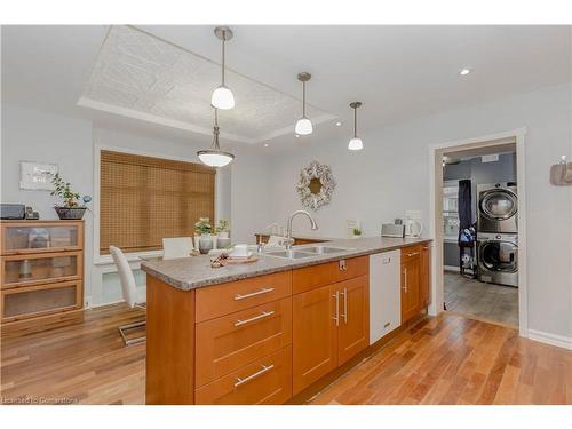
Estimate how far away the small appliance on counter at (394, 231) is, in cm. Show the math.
Edge pixels: (380, 229), (405, 230)
Real size ≈ 31.0 cm
Size in pixels = sqrt((405 - 380)^2 + (230 - 229)^2) = 25 px
Focal length ≈ 270 px
Depth = focal length * real size / size in pixels = 270 * 31.0 / 25 = 334.8 cm
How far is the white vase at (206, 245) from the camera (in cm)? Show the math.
Edge pixels: (205, 234), (205, 254)
Real size ≈ 21.4 cm
Size in pixels = 254 - 234 = 20 px
Depth = focal length * real size / size in pixels = 270 * 21.4 / 20 = 288.9 cm
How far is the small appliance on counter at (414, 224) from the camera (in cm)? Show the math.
Edge pixels: (413, 210), (413, 237)
Real size ≈ 34.1 cm
Size in pixels = 237 - 210 = 27 px
Depth = focal length * real size / size in pixels = 270 * 34.1 / 27 = 341.0 cm
